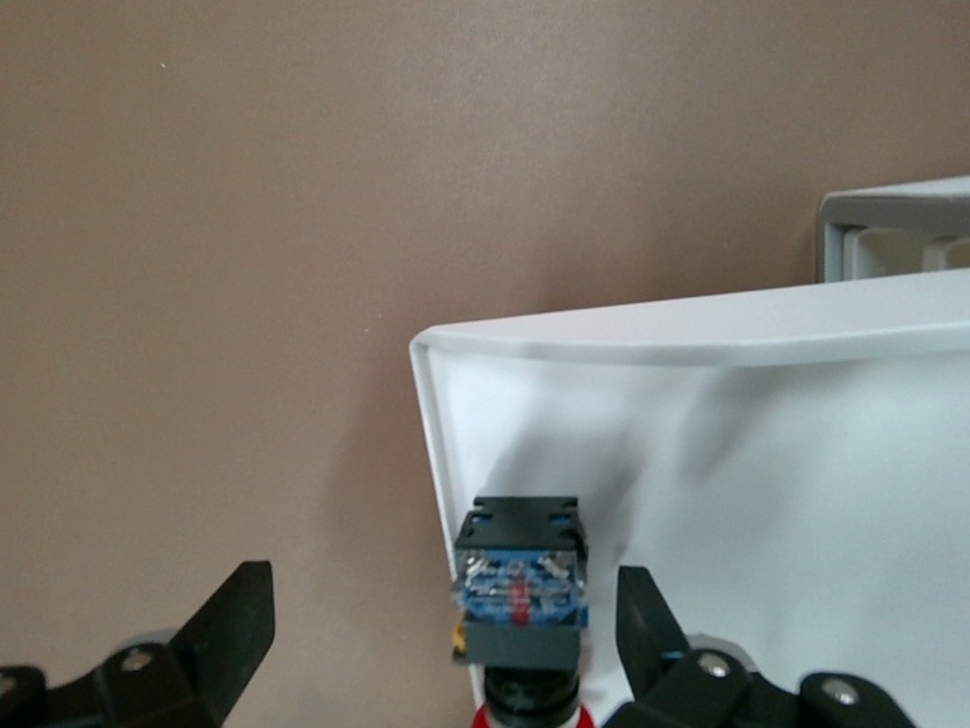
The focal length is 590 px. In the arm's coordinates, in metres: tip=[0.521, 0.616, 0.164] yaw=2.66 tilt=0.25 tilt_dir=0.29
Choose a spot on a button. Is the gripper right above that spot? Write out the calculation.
Button: at (523, 590)
Going straight down, the gripper lands at: (453, 570)
Gap right in the picture ≈ 0.020 m
Gap up in the picture ≈ -0.002 m
Picture right, in the arm's axes = (cos(yaw), sin(yaw)) = (cos(2.66), sin(2.66)) = (-0.886, 0.463)
Picture up, in the arm's axes = (-sin(yaw), cos(yaw)) = (-0.463, -0.886)
Move = gap right × picture right + gap up × picture up = 0.020 × (-0.886, 0.463) + (-0.002) × (-0.463, -0.886) = (-0.017, 0.011) m
Goal = tip + move = (0.521, 0.616) + (-0.017, 0.011) = (0.504, 0.627) m
Length of the move = √((-0.017)² + 0.011²) = 0.02025 m
Lined up (within 0.02 m)? 0.02025 ≥ 0.02, so no
